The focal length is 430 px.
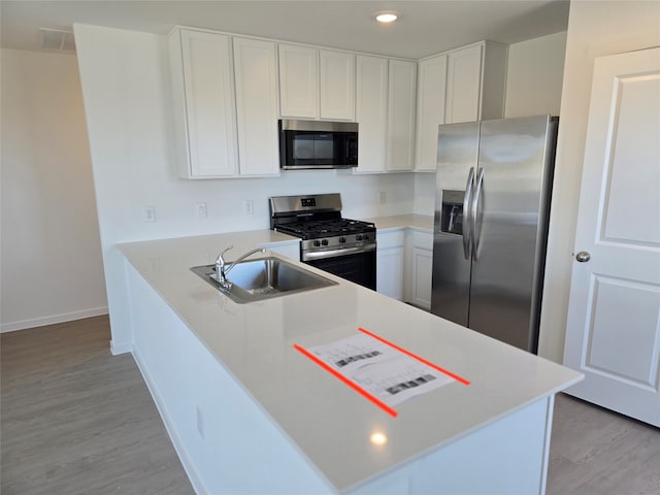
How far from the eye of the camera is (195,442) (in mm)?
1968

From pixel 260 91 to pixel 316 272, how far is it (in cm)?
173

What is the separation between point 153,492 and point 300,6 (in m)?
2.73

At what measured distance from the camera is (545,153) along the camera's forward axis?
269cm

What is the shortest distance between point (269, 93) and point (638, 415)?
3.22 m

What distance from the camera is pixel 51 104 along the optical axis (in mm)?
3732

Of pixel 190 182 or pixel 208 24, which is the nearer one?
pixel 208 24

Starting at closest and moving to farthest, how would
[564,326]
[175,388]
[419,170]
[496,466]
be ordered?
[496,466] < [175,388] < [564,326] < [419,170]

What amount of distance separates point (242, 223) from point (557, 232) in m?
2.42

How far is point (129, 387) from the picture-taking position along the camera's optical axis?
2.87m

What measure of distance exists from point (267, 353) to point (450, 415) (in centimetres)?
60

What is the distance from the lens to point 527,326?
2.94 m

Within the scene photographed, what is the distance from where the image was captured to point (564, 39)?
10.5 feet

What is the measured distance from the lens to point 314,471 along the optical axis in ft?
3.04

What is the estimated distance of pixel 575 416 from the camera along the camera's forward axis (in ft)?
8.22

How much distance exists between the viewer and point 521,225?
2.87 m

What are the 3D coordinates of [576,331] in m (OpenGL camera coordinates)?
(1.50, -0.51, -2.59)

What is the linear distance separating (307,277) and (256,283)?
442mm

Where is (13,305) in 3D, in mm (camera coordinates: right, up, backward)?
(-2837, -523, -3840)

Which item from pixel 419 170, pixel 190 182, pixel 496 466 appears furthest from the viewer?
pixel 419 170

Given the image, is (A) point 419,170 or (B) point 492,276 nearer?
(B) point 492,276

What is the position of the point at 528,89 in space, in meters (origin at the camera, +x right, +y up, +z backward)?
(1.63, 1.30, -3.50)
